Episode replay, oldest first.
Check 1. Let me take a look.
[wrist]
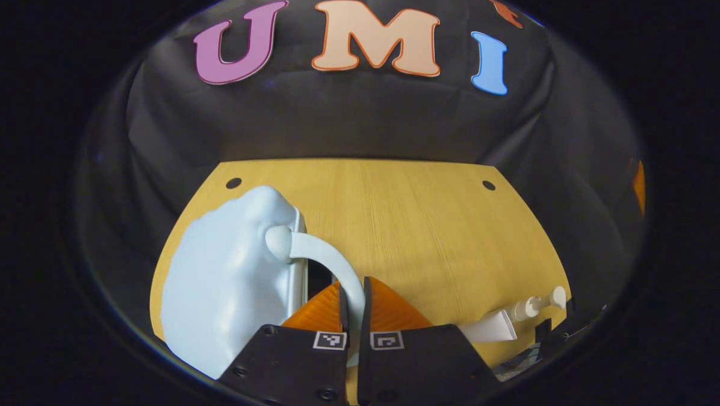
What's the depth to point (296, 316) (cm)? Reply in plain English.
Close to 8.4 centimeters.
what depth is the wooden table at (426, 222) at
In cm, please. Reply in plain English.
Maybe 43.3 centimeters.
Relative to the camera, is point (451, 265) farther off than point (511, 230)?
No.
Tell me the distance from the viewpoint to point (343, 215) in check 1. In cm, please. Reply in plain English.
About 44.0 centimeters.
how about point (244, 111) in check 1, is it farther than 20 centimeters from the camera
Yes.
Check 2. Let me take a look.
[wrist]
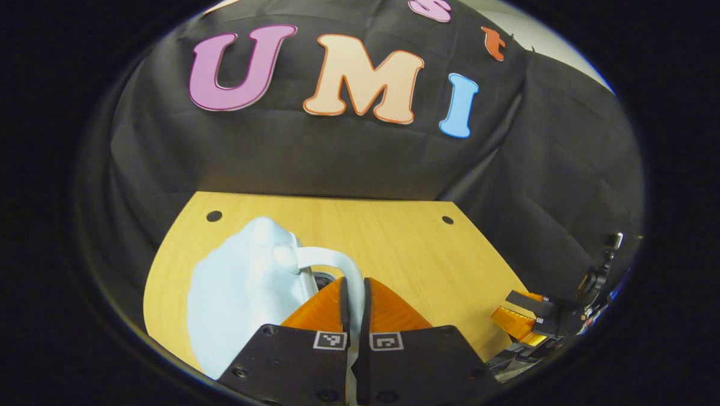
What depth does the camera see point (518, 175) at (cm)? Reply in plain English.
Its depth is about 69.5 centimeters.
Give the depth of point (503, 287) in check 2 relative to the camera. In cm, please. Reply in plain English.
Its depth is about 42.8 centimeters.
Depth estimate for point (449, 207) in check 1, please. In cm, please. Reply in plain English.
I'd estimate 47.2 centimeters.
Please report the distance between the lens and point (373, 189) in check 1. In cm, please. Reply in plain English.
About 51.0 centimeters.
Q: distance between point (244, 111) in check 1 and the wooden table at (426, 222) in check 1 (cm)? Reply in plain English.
I'd say 60.2 centimeters.
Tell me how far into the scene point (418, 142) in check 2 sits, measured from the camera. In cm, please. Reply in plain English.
Its depth is about 60.1 centimeters.
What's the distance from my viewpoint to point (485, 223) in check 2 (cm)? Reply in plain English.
Estimated at 83.3 centimeters.
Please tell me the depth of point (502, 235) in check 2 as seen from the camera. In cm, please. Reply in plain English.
Its depth is about 82.8 centimeters.
